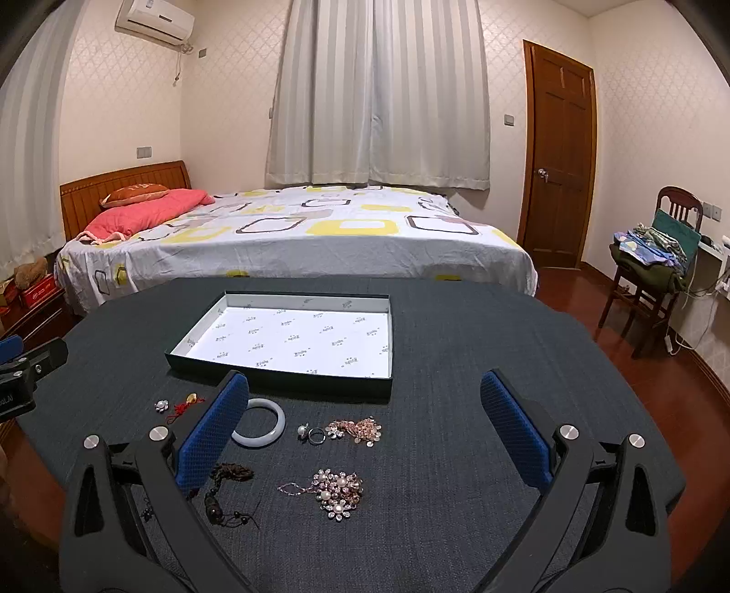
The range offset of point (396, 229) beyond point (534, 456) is 0.7 m.
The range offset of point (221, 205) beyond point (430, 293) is 0.9 m.
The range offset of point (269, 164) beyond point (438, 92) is 0.3 m.
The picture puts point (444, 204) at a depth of 1.6 m.
